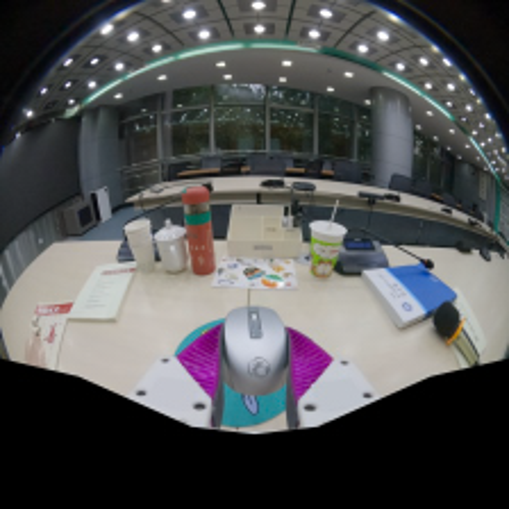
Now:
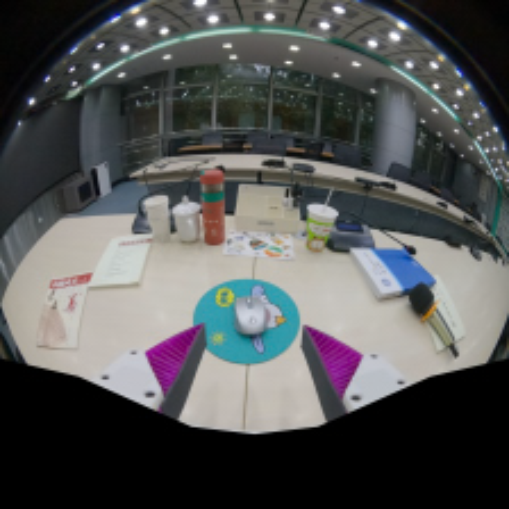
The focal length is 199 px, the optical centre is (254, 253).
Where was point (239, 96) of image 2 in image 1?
[237, 119]
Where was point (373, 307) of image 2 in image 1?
[394, 338]
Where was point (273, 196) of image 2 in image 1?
[271, 216]
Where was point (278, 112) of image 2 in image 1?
[276, 134]
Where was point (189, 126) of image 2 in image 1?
[189, 151]
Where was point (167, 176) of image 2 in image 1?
[162, 201]
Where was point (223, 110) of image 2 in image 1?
[222, 134]
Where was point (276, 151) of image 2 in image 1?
[275, 172]
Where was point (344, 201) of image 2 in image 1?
[348, 218]
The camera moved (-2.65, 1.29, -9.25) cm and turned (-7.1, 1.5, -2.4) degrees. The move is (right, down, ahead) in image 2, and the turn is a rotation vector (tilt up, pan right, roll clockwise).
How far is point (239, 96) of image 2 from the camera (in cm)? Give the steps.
Match in image 1: (237, 119)
Lens distortion: too large to triangulate
Depth by eye ≈ 370.3 cm
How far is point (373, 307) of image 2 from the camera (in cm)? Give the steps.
Match in image 1: (394, 338)
Lens distortion: too large to triangulate
Depth by eye ≈ 42.1 cm
